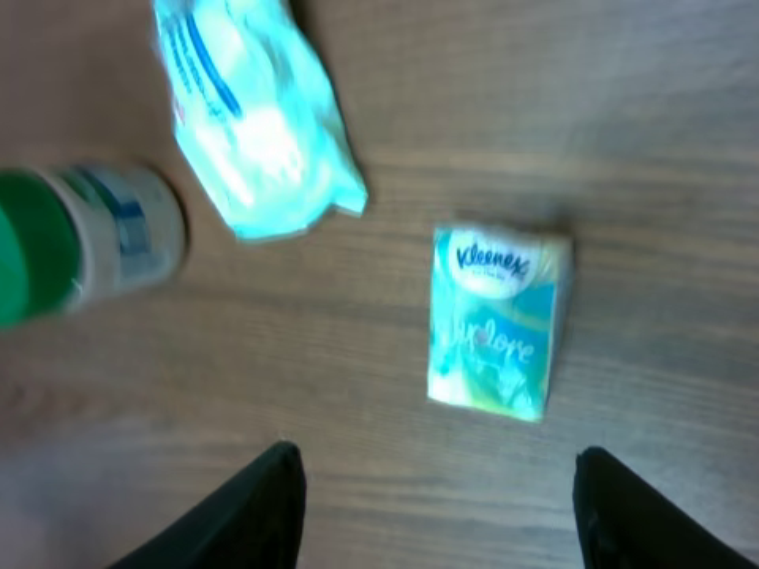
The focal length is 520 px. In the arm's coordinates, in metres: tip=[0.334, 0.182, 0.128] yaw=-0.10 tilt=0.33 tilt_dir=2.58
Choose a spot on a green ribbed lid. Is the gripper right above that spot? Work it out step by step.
Green ribbed lid: pixel (11, 244)
Going straight down, the gripper lands at: (521, 317)
Gap right in the image ≈ -0.197 m
Gap up in the image ≈ 0.017 m
Image right, in the arm's axes = (cos(yaw), sin(yaw)) = (cos(-0.10), sin(-0.10)) = (0.995, -0.100)
Image up, in the arm's axes = (-sin(yaw), cos(yaw)) = (0.100, 0.995)
Move = gap right × image right + gap up × image up = -0.197 × (0.995, -0.100) + 0.017 × (0.100, 0.995) = (-0.194, 0.037) m
New position = tip + move = (0.334, 0.182) + (-0.194, 0.037) = (0.140, 0.219) m
Length of the move = √((-0.194)² + 0.037²) = 0.197 m
Lined up (within 0.02 m)? 0.197 ≥ 0.02, so no
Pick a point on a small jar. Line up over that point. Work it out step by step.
Small jar: pixel (64, 236)
Going straight down, the gripper lands at: (521, 317)
Gap right in the image ≈ -0.189 m
Gap up in the image ≈ 0.018 m
Image right, in the arm's axes = (cos(yaw), sin(yaw)) = (cos(-0.10), sin(-0.10)) = (0.995, -0.100)
Image up, in the arm's axes = (-sin(yaw), cos(yaw)) = (0.100, 0.995)
Move = gap right × image right + gap up × image up = -0.189 × (0.995, -0.100) + 0.018 × (0.100, 0.995) = (-0.186, 0.037) m
New position = tip + move = (0.334, 0.182) + (-0.186, 0.037) = (0.148, 0.219) m
Length of the move = √((-0.186)² + 0.037²) = 0.190 m
Lined up before the move (within 0.02 m)? 0.190 ≥ 0.02, so no
